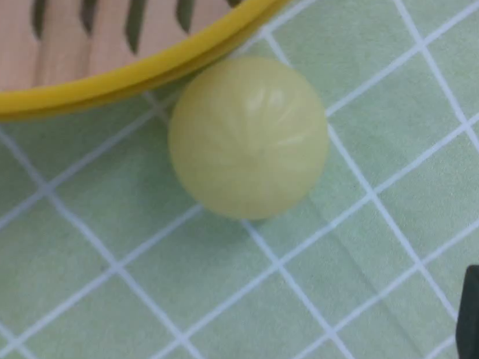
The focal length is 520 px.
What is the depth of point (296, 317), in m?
0.220
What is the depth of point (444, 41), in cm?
20.7
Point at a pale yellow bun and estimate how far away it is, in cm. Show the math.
Location: (248, 137)
Edges: (197, 76), (300, 199)
Apparent size = √((300 - 197)² + (199 - 76)²) = 160 px
Physical size ≈ 5.3 cm
Depth = focal length × physical size / apparent size = 520 × 5.3 / 160 = 17.2 cm
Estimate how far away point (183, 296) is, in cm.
20.9
